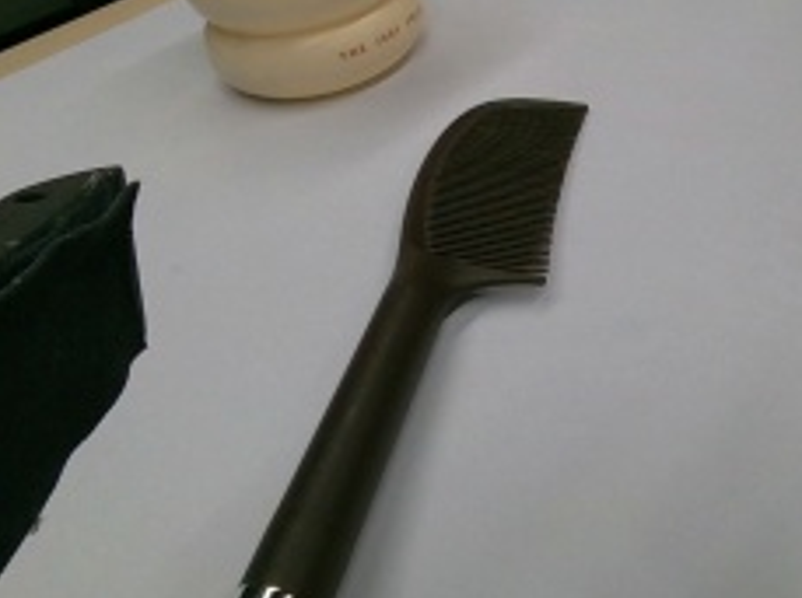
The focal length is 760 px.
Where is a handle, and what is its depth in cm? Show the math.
Pixel: (341, 487)
Edge pixels: (317, 434), (383, 467)
Apparent size = √((383 − 317)² + (467 − 434)²) = 74 px
Actual size ≈ 1.7 cm
Distance from the camera = focal length × actual size / apparent size = 760 × 1.7 / 74 = 17.5 cm
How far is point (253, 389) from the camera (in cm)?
21.0
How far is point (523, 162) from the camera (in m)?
0.270
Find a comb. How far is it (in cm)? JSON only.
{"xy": [488, 187], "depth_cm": 25.9}
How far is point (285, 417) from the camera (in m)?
0.202
